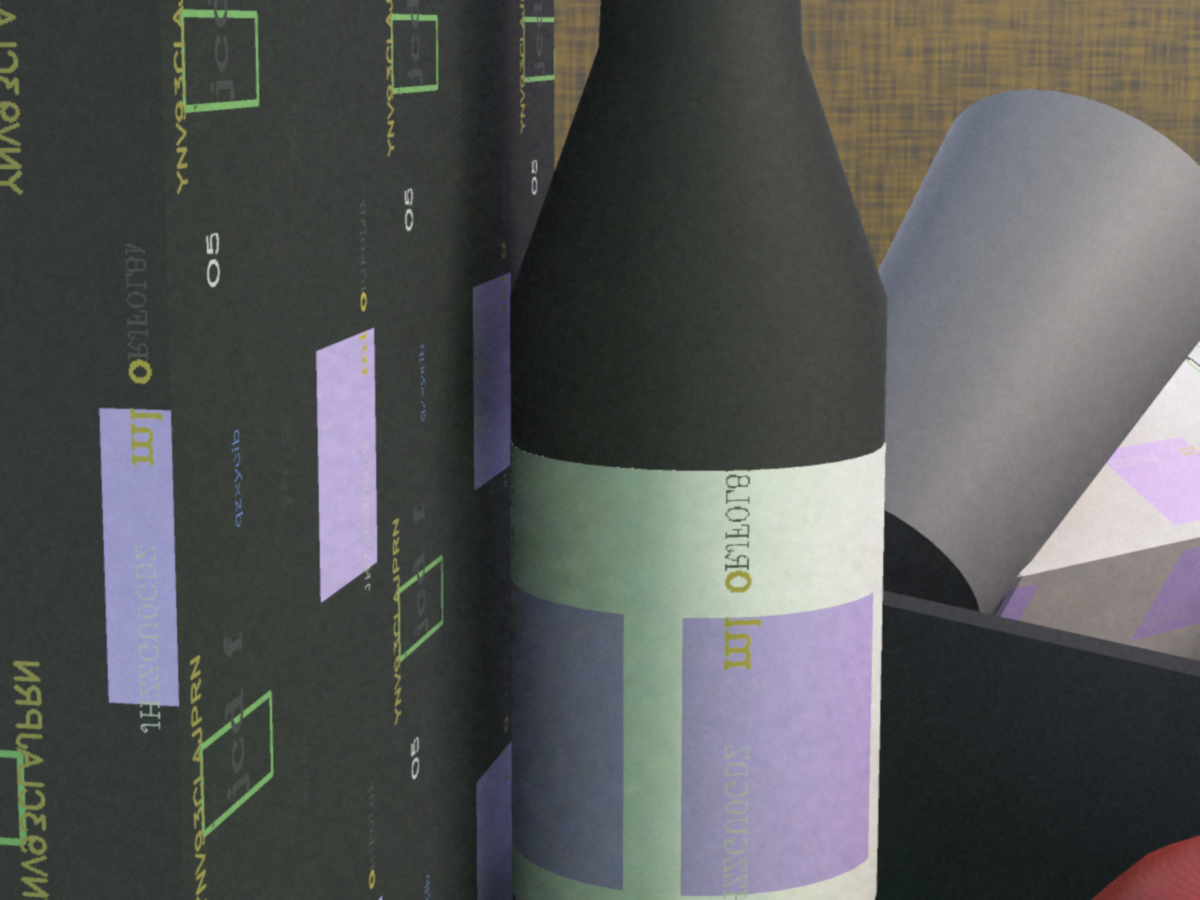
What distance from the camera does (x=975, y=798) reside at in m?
0.453

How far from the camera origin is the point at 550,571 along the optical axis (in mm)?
388

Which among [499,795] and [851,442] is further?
[499,795]

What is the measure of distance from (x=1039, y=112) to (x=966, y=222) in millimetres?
33

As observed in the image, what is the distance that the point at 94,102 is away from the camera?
26.7 cm

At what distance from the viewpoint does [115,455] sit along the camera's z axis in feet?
0.896

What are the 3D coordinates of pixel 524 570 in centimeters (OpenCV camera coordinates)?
(-1.2, 1.9, 39.5)

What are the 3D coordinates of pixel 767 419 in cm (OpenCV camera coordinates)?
(2.5, -0.5, 37.5)

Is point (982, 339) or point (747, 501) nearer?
point (747, 501)

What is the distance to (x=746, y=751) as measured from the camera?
38.2 cm

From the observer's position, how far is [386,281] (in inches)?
13.84

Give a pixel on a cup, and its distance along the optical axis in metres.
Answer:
[1026,330], 0.537 metres

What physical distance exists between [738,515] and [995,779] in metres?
0.101

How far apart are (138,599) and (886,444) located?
275 mm

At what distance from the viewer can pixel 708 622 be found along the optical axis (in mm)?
378

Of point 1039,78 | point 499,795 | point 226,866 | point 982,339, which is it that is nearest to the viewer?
point 226,866

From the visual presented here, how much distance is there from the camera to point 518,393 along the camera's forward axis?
15.48 inches
